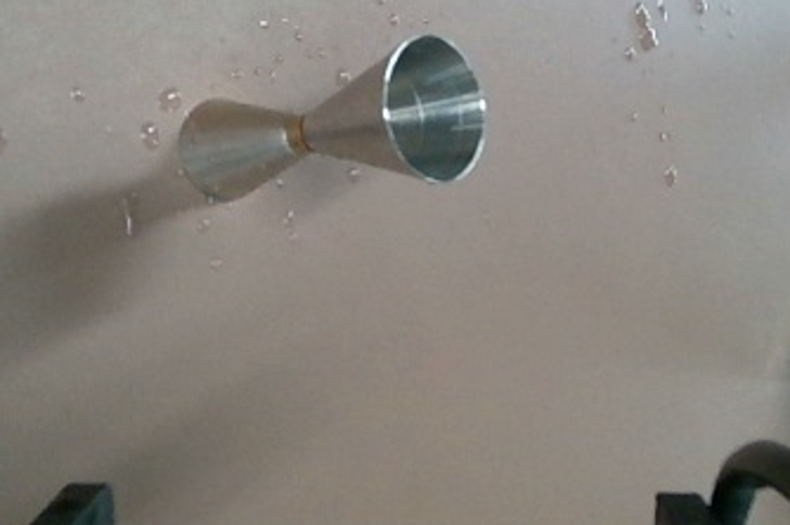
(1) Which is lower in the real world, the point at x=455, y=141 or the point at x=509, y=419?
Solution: The point at x=509, y=419 is lower.
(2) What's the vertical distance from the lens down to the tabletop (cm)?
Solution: It's 31.2 cm up.
